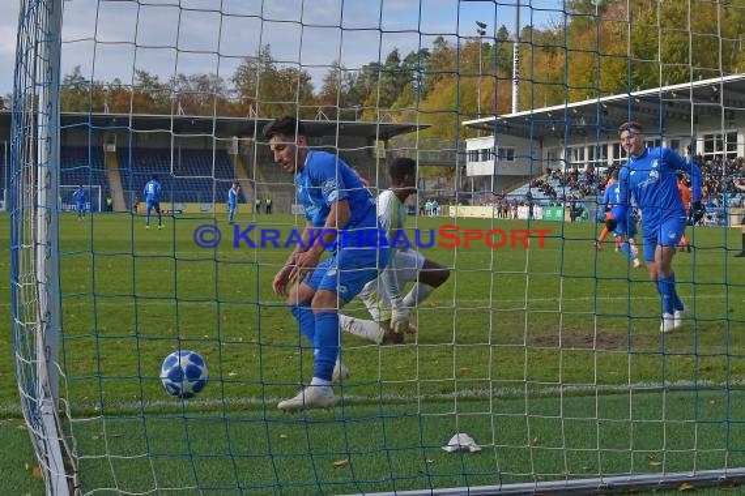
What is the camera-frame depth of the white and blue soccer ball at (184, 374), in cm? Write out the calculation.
Opposite edges: (159, 374), (208, 374)
Physical size parallel to the image plane ~ 27.0 cm
Size in pixels = 208 - 159 = 49 px
Focal length ~ 1030 px
Depth = focal length * physical size / size in pixels = 1030 * 27.0 / 49 = 567.6 cm
